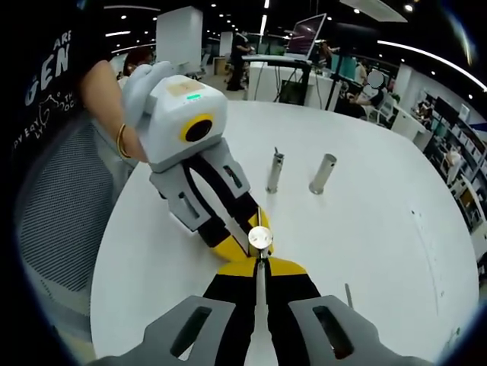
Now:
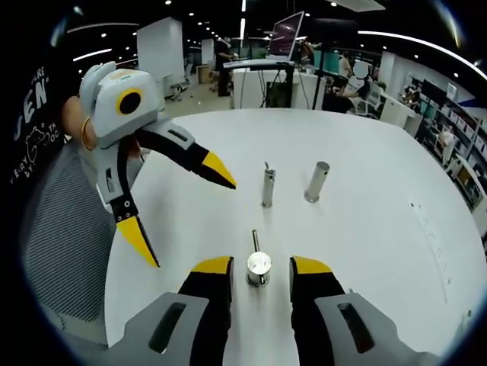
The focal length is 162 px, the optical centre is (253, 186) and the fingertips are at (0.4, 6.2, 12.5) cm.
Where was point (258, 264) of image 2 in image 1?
[258, 238]
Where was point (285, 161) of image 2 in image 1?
[294, 152]
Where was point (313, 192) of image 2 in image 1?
[318, 184]
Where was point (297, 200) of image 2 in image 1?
[302, 190]
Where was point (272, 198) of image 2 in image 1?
[277, 184]
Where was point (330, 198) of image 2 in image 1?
[334, 192]
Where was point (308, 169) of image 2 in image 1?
[315, 164]
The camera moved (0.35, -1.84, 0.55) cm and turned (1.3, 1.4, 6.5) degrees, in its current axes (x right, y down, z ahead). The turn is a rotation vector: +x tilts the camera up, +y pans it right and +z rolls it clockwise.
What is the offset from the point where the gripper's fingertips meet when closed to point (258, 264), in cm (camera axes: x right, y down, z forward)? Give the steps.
In image 1: (258, 238)
Lens distortion: too large to triangulate
Estimated depth ≈ 11.4 cm
Right of the camera ≈ 0.3 cm
Down from the camera ≈ 6.0 cm
From the fingertips = (right, down, depth) - fingertips = (0.3, 6.0, 11.4) - (0.4, 6.2, 12.5) = (-0.1, -0.2, -1.1) cm
Between the fingers? yes
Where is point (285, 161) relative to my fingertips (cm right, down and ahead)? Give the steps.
In image 1: (294, 152)
Lens distortion: small
Without the rotation = (294, 152) rotated by (-1.3, -1.4, -6.5) degrees = (286, 152)
Disparity in y = 152 - 161 = -9 px, too small to triangulate
Estimated depth ≈ 30.8 cm
Right of the camera ≈ 6.2 cm
Down from the camera ≈ -4.9 cm
From the fingertips = (right, down, depth) - fingertips = (6.2, -4.9, 30.8) - (0.4, 6.2, 12.5) = (5.8, -11.1, 18.3) cm
Between the fingers? no
